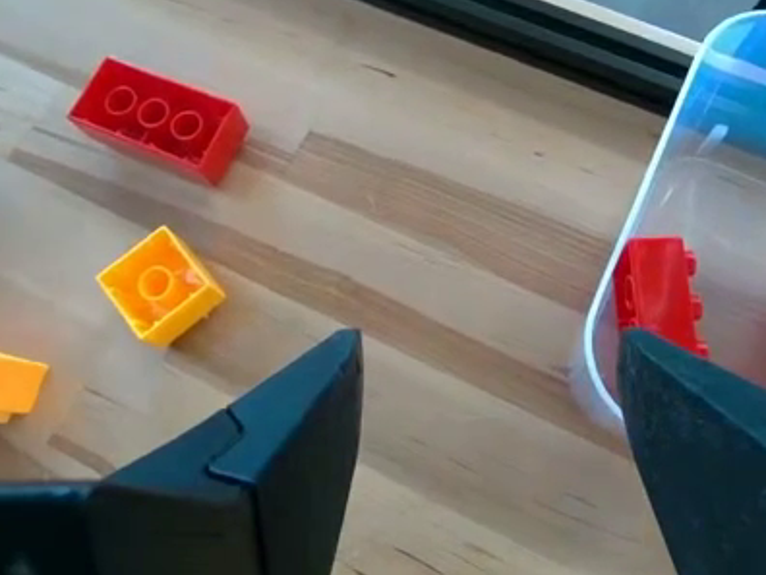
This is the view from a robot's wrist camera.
Give me the longest visible dimension of the red block near [175, 126]. Answer in inches. No need to be exact. Answer: 3
